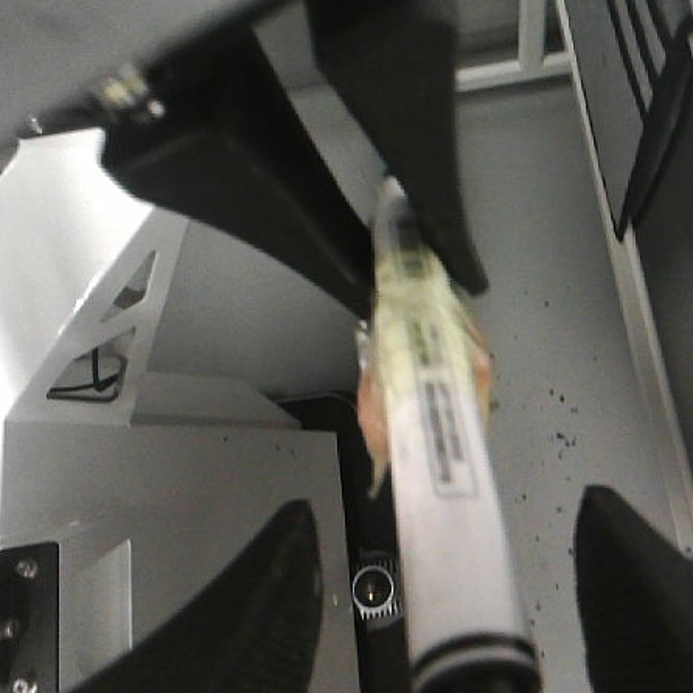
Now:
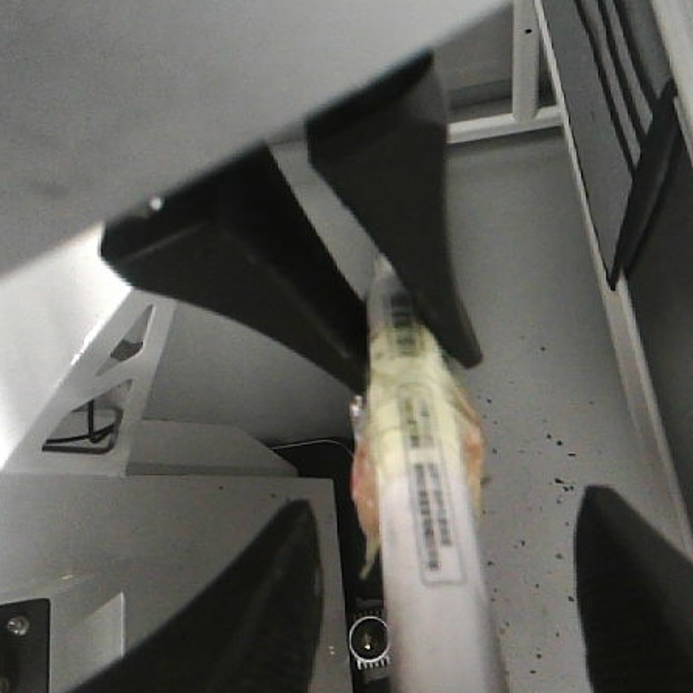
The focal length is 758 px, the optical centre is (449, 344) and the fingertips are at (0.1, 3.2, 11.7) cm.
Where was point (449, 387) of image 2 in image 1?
[457, 311]
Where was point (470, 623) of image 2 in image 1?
[485, 537]
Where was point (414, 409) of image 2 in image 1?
[422, 330]
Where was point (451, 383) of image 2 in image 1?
[459, 307]
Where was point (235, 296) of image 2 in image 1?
[243, 213]
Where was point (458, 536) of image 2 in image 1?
[470, 452]
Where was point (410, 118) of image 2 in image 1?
[419, 13]
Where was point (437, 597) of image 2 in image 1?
[450, 508]
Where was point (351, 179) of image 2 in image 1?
[358, 84]
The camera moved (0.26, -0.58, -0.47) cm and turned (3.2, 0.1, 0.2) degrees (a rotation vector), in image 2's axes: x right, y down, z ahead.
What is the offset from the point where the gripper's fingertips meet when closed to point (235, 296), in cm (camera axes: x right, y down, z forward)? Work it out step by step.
Match in image 1: (243, 213)
Lens distortion: small
Without the rotation = (243, 213) rotated by (-3.2, -0.1, -0.2) degrees = (243, 257)
Shift in y = 257 - 296 = -39 px
Pixels from centre = 257 - 344 = -87 px
Depth = (focal length * move down - pixels from centre * move ahead) / shift = (758 * (-0.58) - (-87) * (-0.47)) / (-39) = (-439.64 - 40.89) / (-39) = -480.53 / (-39) = 12.3 cm
Right of the camera = (x - centre x) * depth / focal length = (235 - 449) * 12.3 / 758 = -3.5 cm
Down from the camera = (y - centre y) * depth / focal length = (296 - 344) * 12.3 / 758 = -0.8 cm
Offset = (right, down, depth) - fingertips = (-3.5, -0.8, 12.3) - (0.1, 3.2, 11.7) = (-3.6, -4.0, 0.6) cm
Would the fingertips close on that exact spot? no
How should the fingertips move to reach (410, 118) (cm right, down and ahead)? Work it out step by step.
Match in image 1: (419, 13)
Lens distortion: small
Without the rotation = (419, 13) rotated by (-3.2, -0.1, -0.2) degrees = (417, 62)
Shift in y = 62 - 118 = -56 px
Pixels from centre = 62 - 344 = -282 px
Depth = (focal length * move down - pixels from centre * move ahead) / shift = (758 * (-0.58) - (-282) * (-0.47)) / (-56) = (-439.64 - 132.54) / (-56) = -572.18 / (-56) = 10.2 cm
Right of the camera = (x - centre x) * depth / focal length = (410 - 449) * 10.2 / 758 = -0.5 cm
Down from the camera = (y - centre y) * depth / focal length = (118 - 344) * 10.2 / 758 = -3.0 cm
Offset = (right, down, depth) - fingertips = (-0.5, -3.0, 10.2) - (0.1, 3.2, 11.7) = (-0.6, -6.2, -1.5) cm
Would the fingertips close on that exact spot? no
